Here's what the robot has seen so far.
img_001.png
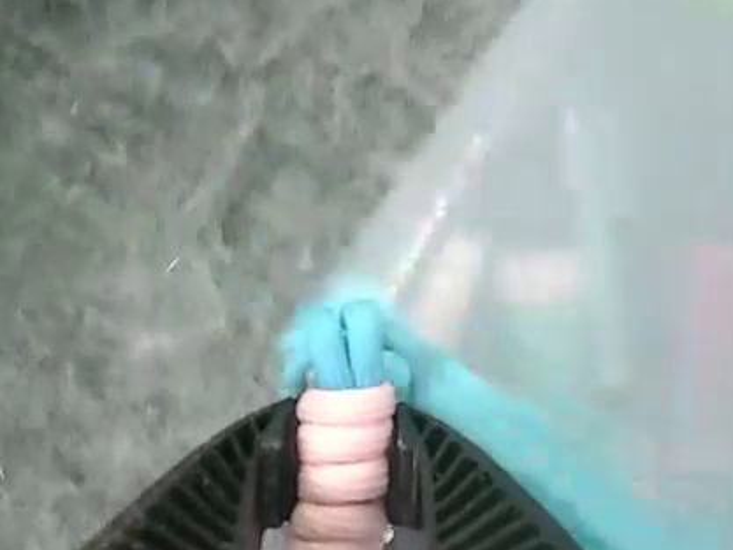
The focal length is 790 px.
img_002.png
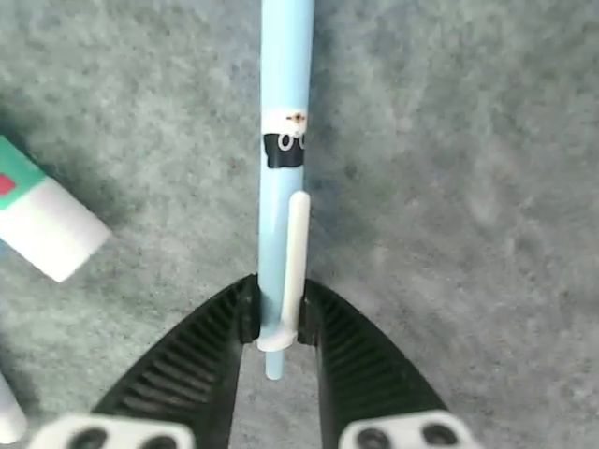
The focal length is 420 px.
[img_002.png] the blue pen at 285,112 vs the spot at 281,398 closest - The blue pen at 285,112.
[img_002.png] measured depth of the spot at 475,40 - 10.7 cm.
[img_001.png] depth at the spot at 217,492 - 10.6 cm.
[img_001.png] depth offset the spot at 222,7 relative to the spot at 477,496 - 10.5 cm.
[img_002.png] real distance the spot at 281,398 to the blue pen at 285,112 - 10.9 cm.
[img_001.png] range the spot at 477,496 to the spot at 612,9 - 16.6 cm.
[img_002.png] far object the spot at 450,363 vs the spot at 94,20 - The spot at 450,363.
